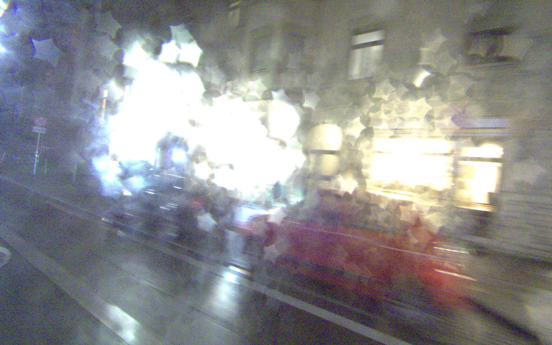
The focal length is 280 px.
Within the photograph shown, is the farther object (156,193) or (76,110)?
(76,110)

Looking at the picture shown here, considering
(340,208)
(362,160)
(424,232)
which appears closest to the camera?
(424,232)

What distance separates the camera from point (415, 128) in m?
9.19

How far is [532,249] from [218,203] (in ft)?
26.3

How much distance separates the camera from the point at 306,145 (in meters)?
11.8

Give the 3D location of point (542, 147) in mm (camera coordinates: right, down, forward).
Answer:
(6840, -809, 7331)

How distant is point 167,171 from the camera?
17988 millimetres

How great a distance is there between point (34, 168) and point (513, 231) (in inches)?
1005

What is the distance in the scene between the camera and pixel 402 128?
9.41m

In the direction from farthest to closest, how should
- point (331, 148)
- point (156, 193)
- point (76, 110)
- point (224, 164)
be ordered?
point (76, 110), point (224, 164), point (331, 148), point (156, 193)

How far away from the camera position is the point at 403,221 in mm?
3541

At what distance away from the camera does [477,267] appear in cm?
612

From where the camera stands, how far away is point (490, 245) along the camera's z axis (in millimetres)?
7808

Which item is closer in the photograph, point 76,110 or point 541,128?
point 541,128

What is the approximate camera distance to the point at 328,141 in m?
11.3

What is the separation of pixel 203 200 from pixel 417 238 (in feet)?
14.4

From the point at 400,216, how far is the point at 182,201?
4.57m

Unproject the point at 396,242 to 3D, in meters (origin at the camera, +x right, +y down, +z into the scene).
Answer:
(1.50, 0.75, 3.55)

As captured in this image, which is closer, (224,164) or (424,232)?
(424,232)

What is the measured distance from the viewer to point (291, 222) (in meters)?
4.42

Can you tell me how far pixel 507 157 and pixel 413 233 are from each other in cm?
635

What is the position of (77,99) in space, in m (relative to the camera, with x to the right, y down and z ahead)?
(-20.22, -7.87, 28.75)

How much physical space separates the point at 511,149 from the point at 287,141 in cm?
749
